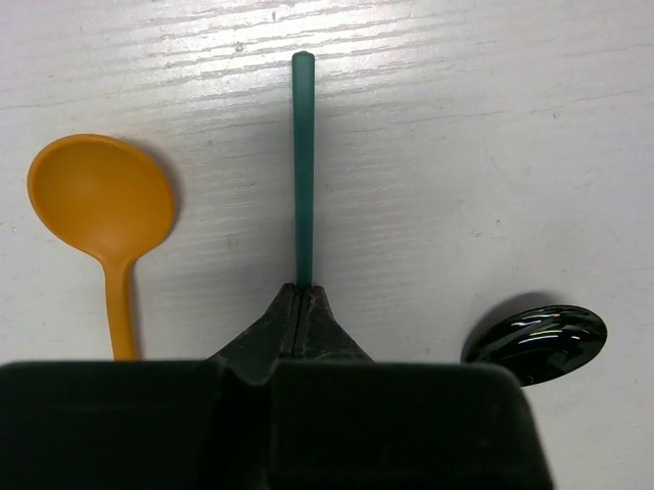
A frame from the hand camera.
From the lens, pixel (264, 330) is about 0.098 m away.
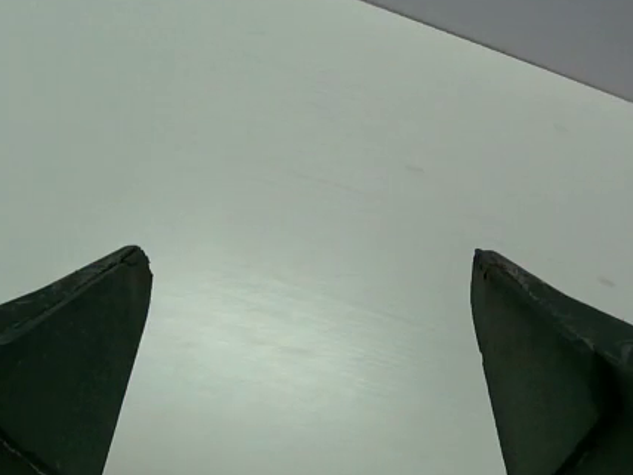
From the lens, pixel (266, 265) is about 0.472 m away.
